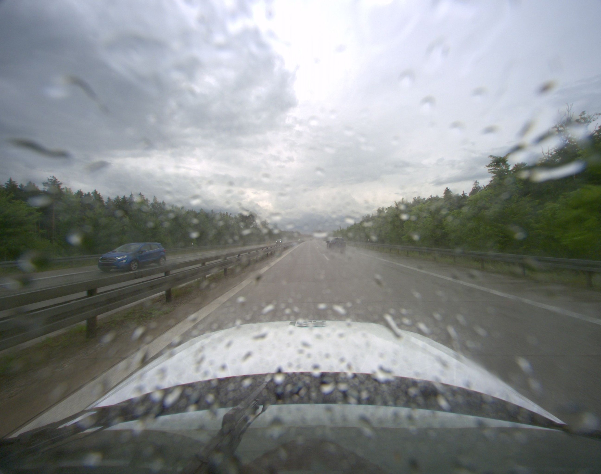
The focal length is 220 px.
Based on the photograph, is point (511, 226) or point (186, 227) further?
point (186, 227)

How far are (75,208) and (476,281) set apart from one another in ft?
88.7

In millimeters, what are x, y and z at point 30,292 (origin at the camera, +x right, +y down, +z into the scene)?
(-3477, 716, 2848)

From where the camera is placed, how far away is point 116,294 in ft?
12.5

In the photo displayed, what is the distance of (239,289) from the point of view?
6742 mm

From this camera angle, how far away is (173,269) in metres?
5.90

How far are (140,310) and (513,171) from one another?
18.5 meters

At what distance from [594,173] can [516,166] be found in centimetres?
429

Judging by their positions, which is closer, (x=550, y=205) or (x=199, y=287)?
(x=199, y=287)

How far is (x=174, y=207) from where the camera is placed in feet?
106

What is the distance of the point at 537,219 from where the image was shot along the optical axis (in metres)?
11.6

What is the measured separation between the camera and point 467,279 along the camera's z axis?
7.64 metres

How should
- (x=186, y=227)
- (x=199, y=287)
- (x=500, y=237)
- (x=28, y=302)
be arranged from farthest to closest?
(x=186, y=227), (x=500, y=237), (x=199, y=287), (x=28, y=302)

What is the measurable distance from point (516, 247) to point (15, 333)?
18.4 meters

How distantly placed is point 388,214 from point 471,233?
51.1 ft

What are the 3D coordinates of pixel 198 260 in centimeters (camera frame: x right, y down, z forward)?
(-340, 80, 719)

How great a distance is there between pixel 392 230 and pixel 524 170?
663 inches

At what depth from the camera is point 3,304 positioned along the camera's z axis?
2590mm

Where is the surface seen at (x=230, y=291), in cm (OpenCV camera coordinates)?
(-213, 157, 641)

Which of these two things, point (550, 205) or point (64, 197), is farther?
point (64, 197)

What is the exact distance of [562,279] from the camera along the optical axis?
7665 millimetres

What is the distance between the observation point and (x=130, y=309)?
5578 millimetres

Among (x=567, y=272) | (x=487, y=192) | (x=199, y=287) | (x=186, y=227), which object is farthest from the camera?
(x=186, y=227)
